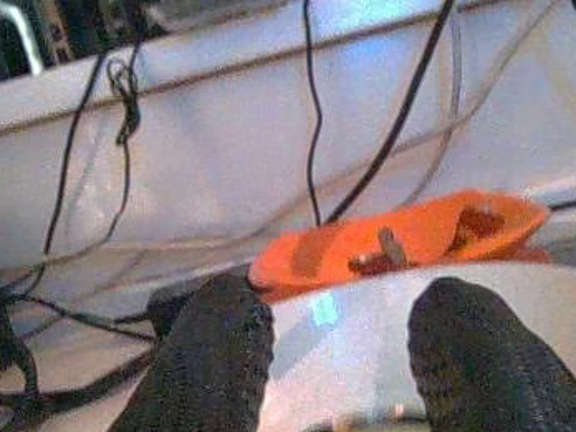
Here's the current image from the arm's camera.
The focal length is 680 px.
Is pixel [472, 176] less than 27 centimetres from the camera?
No
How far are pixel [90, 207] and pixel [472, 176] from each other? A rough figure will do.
Approximately 34 centimetres
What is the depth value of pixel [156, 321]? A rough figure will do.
Approximately 56 centimetres
